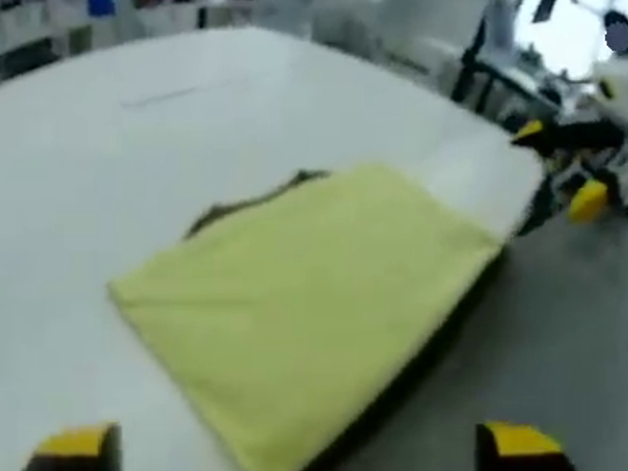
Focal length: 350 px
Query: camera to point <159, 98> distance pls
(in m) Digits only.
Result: 0.550
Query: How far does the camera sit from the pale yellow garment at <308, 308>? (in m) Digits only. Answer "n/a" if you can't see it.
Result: 0.273
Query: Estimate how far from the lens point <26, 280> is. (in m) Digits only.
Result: 0.235
